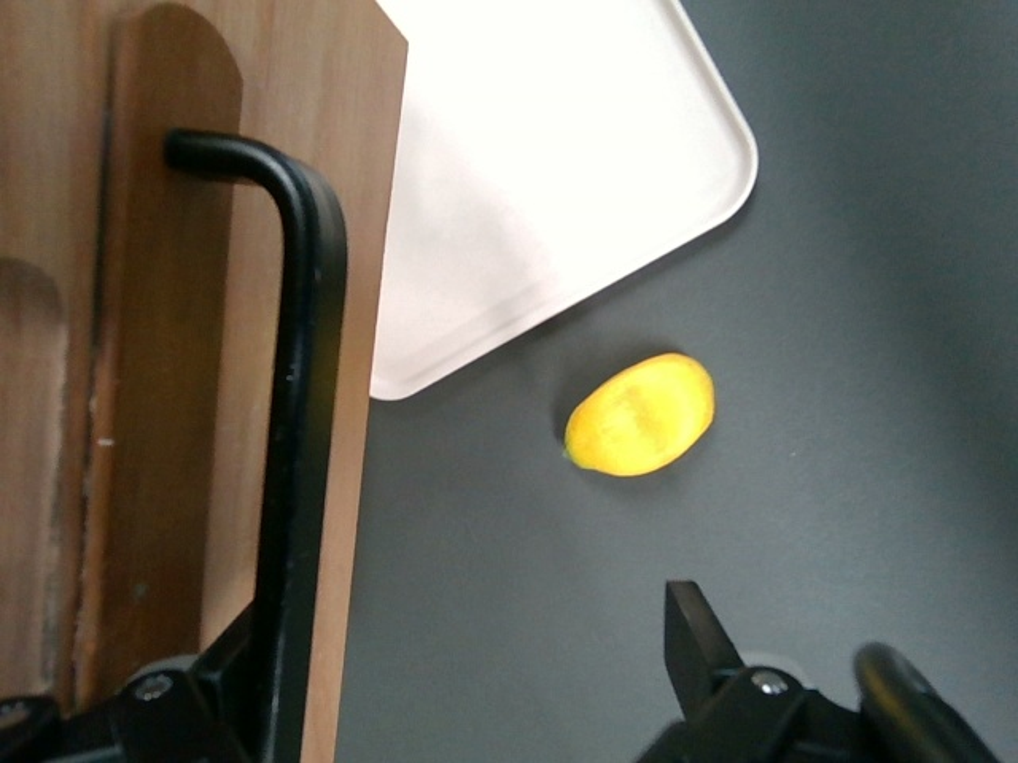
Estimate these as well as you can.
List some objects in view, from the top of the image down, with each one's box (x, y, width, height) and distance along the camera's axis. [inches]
white tray: [371, 0, 386, 399], 13.9 in
yellow lemon: [565, 353, 149, 124], 12.5 in

